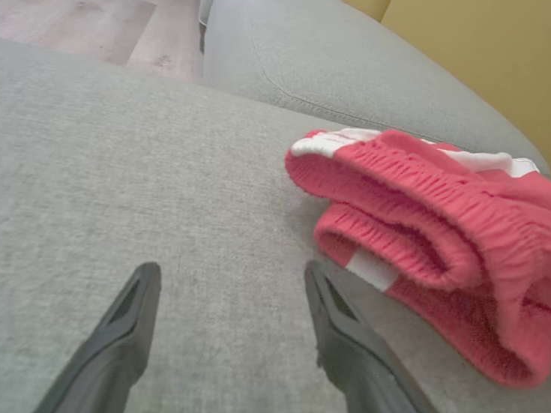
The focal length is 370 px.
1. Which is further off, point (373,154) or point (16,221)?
Point (373,154).
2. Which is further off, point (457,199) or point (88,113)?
Point (88,113).
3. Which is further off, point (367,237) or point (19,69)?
Point (19,69).
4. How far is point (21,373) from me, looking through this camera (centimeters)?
About 8.6 centimetres.
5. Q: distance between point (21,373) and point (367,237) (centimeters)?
About 12.5 centimetres.
